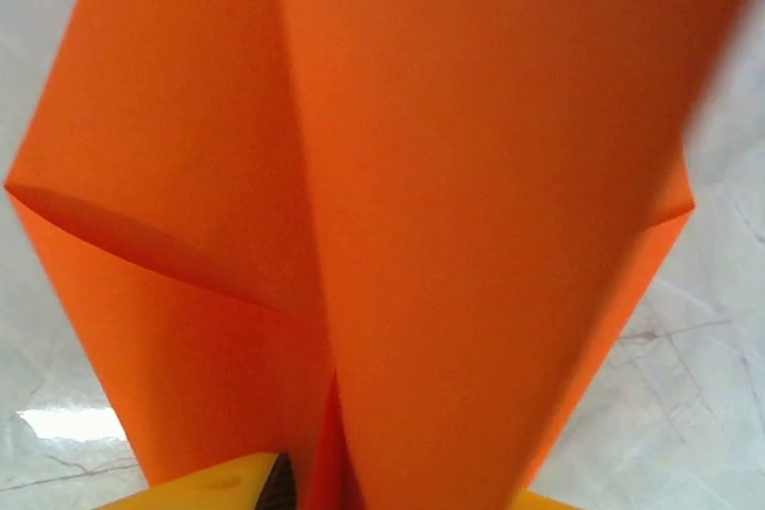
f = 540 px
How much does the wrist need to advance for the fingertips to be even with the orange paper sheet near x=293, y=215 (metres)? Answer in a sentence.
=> The fingertips would draw even with the orange paper sheet near x=293, y=215 after a forward move of 0.006 m.
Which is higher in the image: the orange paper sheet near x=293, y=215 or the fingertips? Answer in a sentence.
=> The orange paper sheet near x=293, y=215 is higher in the image.
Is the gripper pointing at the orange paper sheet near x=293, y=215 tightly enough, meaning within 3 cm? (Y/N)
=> N.
